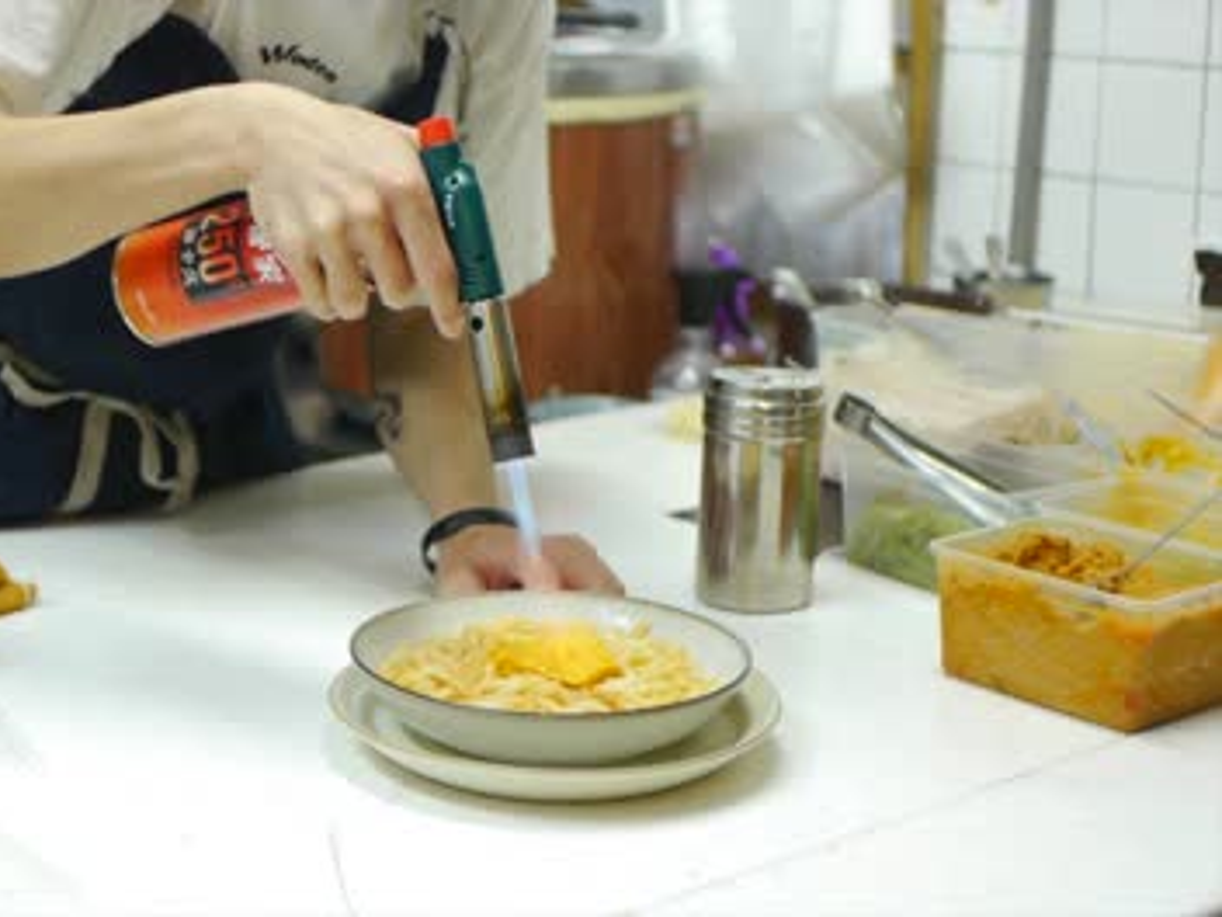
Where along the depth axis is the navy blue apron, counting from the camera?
The depth is 1.96 m.

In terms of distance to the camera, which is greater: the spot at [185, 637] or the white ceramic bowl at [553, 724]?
The spot at [185, 637] is further.

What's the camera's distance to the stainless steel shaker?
Its depth is about 1.81 m.

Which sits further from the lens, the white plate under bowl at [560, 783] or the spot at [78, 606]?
The spot at [78, 606], it's more distant.

